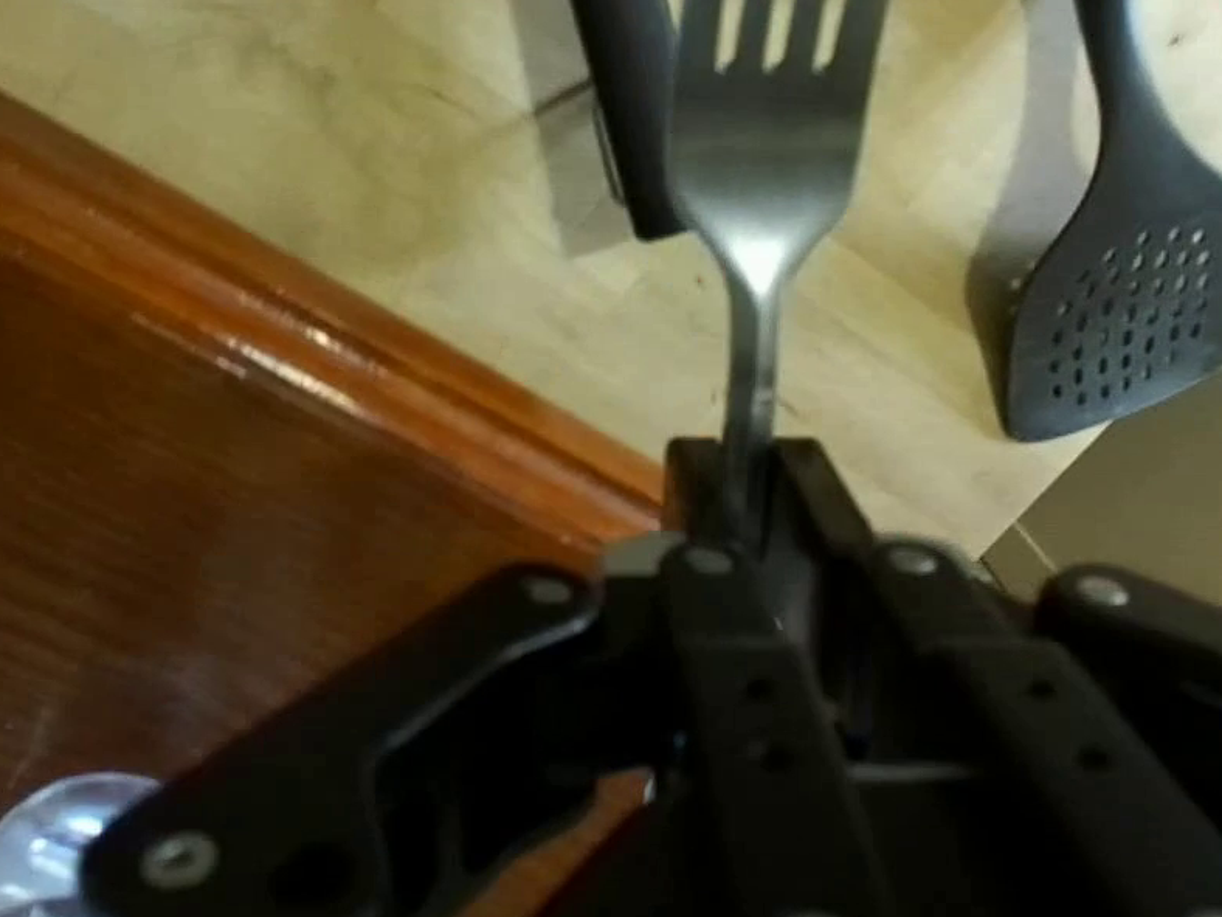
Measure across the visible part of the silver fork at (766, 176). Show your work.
Actual size ≈ 2.5 cm
Endpoints: (671, 159), (851, 192)
Apparent size = √((851 − 671)² + (192 − 159)²) = 183 px
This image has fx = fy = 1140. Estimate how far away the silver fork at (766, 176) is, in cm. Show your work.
Distance from the camera = focal length × actual size / apparent size = 1140 × 2.5 / 183 = 15.6 cm
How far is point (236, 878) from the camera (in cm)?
8.3
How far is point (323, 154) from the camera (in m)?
0.374
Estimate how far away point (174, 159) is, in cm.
36.9
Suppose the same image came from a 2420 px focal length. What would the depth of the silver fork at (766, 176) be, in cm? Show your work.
Distance from the camera = focal length × actual size / apparent size = 2420 × 2.5 / 183 = 33.1 cm
